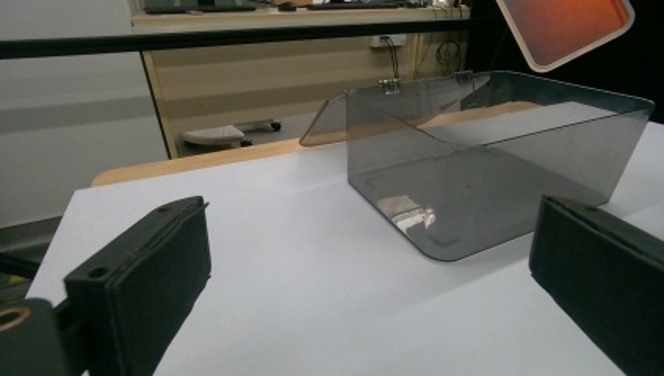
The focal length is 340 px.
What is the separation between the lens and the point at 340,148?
457 mm

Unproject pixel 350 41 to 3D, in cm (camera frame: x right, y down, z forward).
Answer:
(7.4, -63.3, 146.3)

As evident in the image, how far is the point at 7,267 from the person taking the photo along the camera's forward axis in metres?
1.032

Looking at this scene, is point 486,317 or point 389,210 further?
point 389,210

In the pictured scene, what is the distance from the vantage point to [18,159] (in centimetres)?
112.3

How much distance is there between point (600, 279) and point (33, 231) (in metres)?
1.645

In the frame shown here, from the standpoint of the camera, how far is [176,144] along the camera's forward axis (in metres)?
1.358

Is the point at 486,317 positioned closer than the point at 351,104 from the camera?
Yes

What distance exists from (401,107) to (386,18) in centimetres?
121.0

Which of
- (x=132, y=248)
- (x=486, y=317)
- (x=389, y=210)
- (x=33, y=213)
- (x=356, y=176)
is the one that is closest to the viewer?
(x=132, y=248)

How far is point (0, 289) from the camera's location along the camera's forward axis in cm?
110.1

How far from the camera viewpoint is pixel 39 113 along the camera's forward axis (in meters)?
1.096

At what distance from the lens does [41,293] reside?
23.7 centimetres

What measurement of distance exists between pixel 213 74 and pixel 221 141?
621 mm

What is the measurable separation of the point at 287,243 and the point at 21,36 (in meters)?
1.230

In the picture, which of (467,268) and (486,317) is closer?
(486,317)

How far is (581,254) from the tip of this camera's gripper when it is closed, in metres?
0.060

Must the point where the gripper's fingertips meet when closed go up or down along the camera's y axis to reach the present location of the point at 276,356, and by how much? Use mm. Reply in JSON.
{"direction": "down", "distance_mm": 90}

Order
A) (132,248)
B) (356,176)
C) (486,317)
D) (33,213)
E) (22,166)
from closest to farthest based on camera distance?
(132,248) < (486,317) < (356,176) < (22,166) < (33,213)

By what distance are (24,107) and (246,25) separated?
766mm

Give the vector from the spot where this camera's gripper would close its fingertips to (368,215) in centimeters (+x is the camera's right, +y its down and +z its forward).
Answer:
(2.4, 1.8, 20.6)

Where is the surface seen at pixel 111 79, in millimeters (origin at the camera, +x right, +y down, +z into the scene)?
(-750, -371, 1146)

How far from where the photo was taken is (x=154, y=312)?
0.218ft

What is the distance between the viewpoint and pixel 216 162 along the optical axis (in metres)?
0.473

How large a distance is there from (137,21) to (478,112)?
1.166 m

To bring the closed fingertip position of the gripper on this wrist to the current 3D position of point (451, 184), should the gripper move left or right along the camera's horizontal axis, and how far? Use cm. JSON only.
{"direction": "right", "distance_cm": 7.0}

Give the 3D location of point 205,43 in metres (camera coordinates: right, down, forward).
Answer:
(-0.361, -0.413, 0.963)
